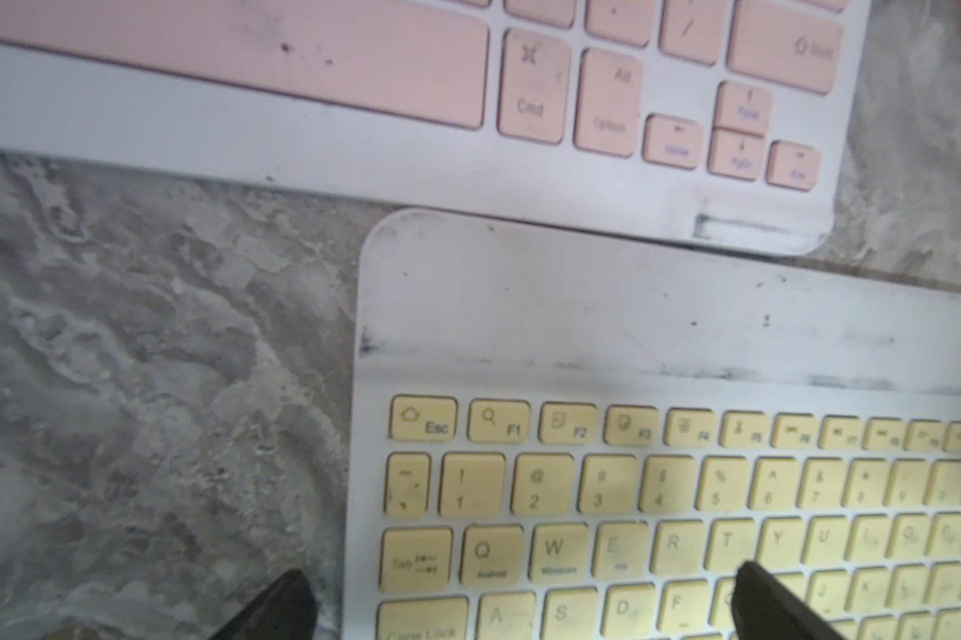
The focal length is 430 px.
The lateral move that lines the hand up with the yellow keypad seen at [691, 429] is 4.2 cm right.
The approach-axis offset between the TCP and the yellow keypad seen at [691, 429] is 2.3 cm.
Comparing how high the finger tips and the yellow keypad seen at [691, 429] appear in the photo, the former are lower.
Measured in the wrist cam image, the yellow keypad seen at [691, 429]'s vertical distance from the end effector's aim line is 2.2 cm up.
